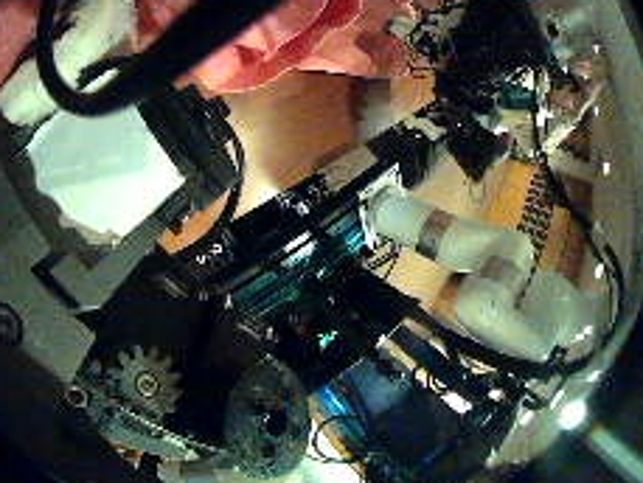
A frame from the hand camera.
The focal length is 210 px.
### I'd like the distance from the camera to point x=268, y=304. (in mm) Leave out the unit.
422

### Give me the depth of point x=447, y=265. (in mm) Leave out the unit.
360

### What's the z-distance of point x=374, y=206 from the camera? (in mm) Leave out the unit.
440

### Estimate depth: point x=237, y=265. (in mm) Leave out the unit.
357

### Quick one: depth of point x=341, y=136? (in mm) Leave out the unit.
263

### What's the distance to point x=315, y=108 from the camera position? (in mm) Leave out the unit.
221

